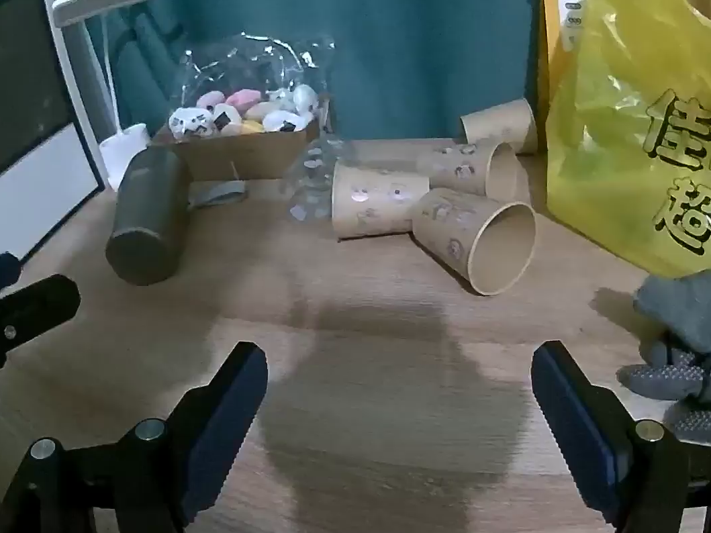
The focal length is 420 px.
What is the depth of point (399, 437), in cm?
22.1
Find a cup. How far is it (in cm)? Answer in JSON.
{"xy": [470, 250], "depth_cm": 27.7}
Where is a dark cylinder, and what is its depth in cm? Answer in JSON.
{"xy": [145, 244], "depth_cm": 32.8}
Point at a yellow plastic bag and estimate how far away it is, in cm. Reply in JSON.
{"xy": [701, 144], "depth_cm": 25.8}
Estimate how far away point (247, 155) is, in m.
0.489
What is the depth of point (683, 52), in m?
0.223
